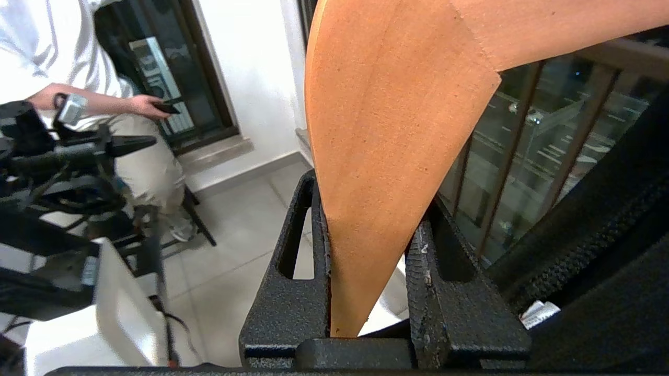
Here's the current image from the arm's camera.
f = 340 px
Camera-wise, the person or the surface at (x=549, y=178), which is closer? surface at (x=549, y=178)
Distance of the surface at (x=269, y=219) from the lens? [m] Leave out the unit. 1.80
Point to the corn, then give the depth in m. Not found.
